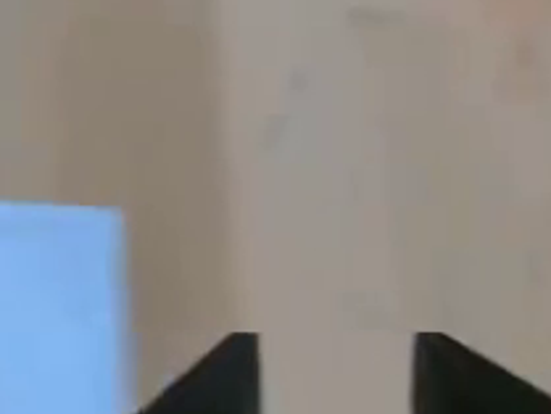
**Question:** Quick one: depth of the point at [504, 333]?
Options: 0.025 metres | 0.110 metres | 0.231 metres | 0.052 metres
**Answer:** 0.231 metres

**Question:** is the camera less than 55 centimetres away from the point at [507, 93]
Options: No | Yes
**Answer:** Yes

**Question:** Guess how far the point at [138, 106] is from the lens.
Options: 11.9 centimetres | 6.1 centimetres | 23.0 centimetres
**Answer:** 23.0 centimetres

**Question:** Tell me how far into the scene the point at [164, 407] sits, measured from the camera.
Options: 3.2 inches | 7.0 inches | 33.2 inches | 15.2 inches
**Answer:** 3.2 inches

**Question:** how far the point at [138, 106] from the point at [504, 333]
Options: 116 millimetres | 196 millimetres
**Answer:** 116 millimetres

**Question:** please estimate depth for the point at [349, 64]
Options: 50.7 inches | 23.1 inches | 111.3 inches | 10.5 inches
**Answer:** 10.5 inches

